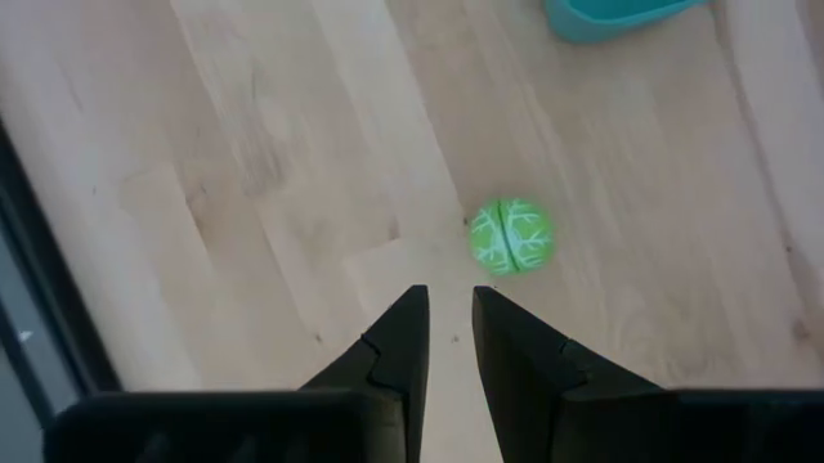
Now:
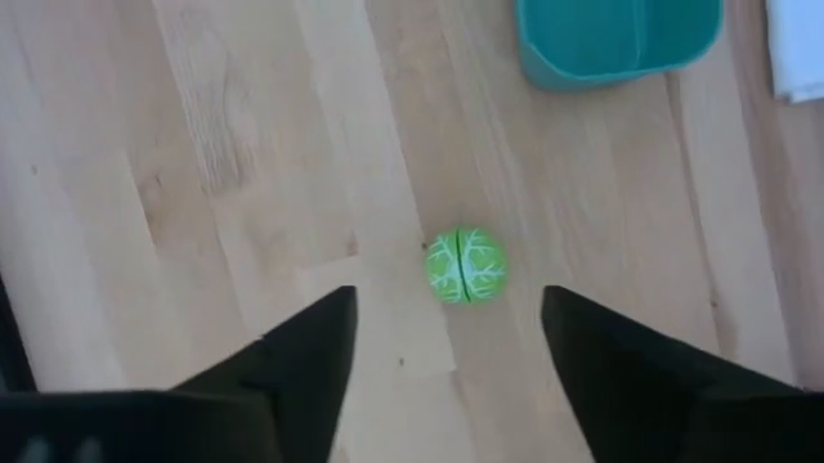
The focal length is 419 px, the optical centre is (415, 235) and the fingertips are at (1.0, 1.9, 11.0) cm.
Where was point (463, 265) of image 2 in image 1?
[508, 236]
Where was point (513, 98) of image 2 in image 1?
[540, 56]
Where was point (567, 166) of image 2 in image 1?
[606, 119]
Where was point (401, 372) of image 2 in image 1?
[456, 350]
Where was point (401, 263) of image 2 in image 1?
[444, 240]
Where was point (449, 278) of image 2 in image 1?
[495, 250]
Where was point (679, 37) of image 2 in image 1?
out of view
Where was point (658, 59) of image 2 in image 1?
out of view
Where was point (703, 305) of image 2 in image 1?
[776, 251]
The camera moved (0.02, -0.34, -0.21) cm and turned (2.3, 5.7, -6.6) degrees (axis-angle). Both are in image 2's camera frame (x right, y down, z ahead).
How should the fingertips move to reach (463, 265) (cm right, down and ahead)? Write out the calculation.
Match in image 1: (508, 236)
Lens distortion: small
With the camera's turn undone = (508, 236) rotated by (-2.3, -5.7, 6.6) degrees = (464, 261)
Disparity in y = 261 − 265 = -4 px, too small to triangulate
Estimated depth ≈ 25.0 cm
Right of the camera = (x − centre x) × depth / focal length = (463 − 415) × 25.0 / 419 = 2.9 cm
Down from the camera = (y − centre y) × depth / focal length = (265 − 235) × 25.0 / 419 = 1.8 cm
Offset = (right, down, depth) − fingertips = (2.9, 1.8, 25.0) − (1.0, 1.9, 11.0) = (1.9, -0.1, 14.0) cm
Is that point where the fingertips would close? no
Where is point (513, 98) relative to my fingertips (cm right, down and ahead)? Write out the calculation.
Match in image 1: (540, 56)
Lens distortion: small
With the camera's turn undone = (540, 56) rotated by (-2.3, -5.7, 6.6) degrees = (512, 92)
Disparity in y = 92 − 98 = -6 px, too small to triangulate
Estimated depth ≈ 28.0 cm
Right of the camera = (x − centre x) × depth / focal length = (513 − 415) × 28.0 / 419 = 6.5 cm
Down from the camera = (y − centre y) × depth / focal length = (98 − 235) × 28.0 / 419 = -9.2 cm
Offset = (right, down, depth) − fingertips = (6.5, -9.2, 28.0) − (1.0, 1.9, 11.0) = (5.5, -11.1, 17.0) cm
Is that point where the fingertips would close? no
